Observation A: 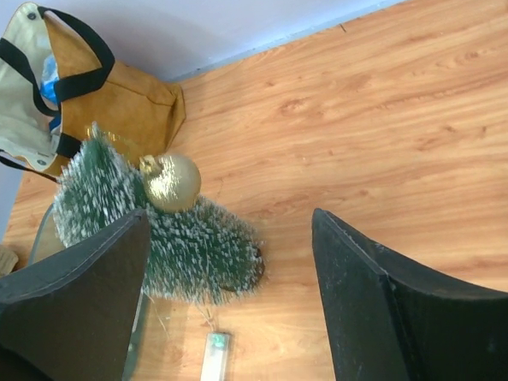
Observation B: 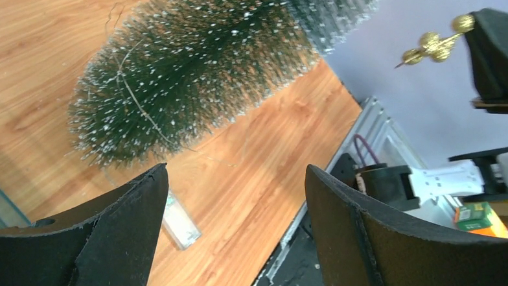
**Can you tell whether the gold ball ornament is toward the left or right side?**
right

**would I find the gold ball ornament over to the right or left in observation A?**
left

